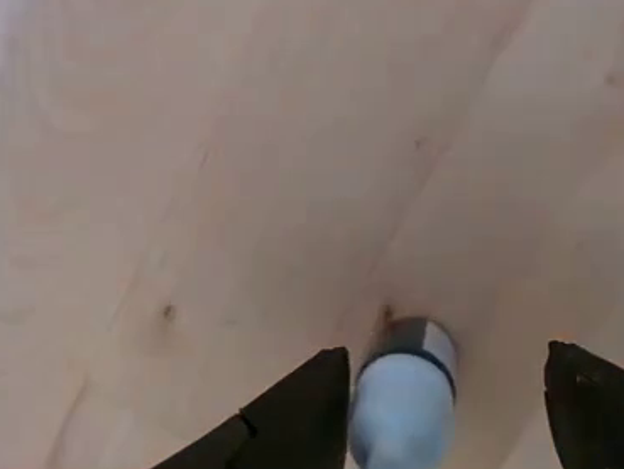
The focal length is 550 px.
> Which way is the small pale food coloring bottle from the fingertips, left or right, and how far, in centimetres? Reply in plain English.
Maybe 0.8 cm to the left.
